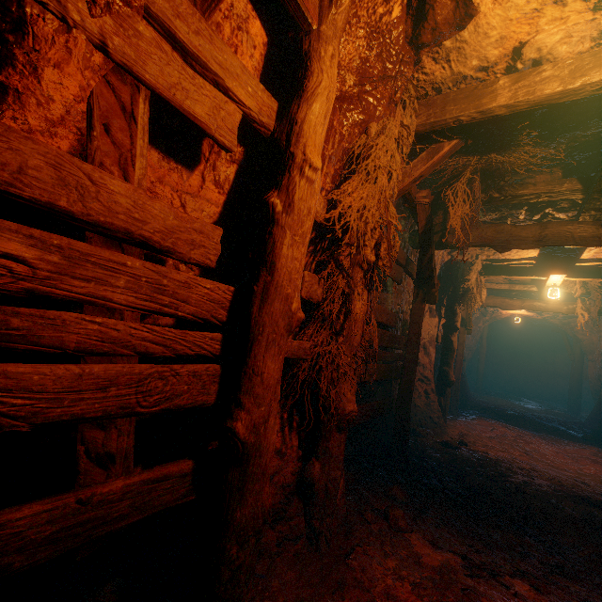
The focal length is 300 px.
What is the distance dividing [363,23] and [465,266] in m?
6.81

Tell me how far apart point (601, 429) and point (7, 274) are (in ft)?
50.2

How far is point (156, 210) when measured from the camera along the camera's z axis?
1.42 m

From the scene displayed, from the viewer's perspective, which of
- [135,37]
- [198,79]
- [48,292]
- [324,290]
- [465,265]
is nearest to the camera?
[48,292]

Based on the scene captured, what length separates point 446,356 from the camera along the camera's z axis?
25.8ft

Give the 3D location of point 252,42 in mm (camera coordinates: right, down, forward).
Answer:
(-329, -1754, 2045)

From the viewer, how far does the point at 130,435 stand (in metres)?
1.50

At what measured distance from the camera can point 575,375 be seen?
49.2 feet

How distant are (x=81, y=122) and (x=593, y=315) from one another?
10.8 meters

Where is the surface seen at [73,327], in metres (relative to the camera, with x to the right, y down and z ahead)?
(-0.91, 0.11, 1.21)

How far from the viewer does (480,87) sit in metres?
2.76

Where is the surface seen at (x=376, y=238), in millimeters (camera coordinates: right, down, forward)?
(712, -588, 2830)

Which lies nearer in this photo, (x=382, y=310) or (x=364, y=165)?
(x=364, y=165)

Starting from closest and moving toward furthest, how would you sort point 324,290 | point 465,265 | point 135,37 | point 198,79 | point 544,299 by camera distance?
1. point 135,37
2. point 198,79
3. point 324,290
4. point 465,265
5. point 544,299

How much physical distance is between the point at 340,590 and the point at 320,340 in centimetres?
184

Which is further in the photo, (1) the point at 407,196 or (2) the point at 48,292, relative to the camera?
(1) the point at 407,196

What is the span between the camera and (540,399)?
1941cm

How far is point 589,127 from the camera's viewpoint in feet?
10.4

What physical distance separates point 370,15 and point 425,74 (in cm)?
88

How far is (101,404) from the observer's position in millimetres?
1308

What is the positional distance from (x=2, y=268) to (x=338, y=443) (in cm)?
249

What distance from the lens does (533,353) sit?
1986 centimetres
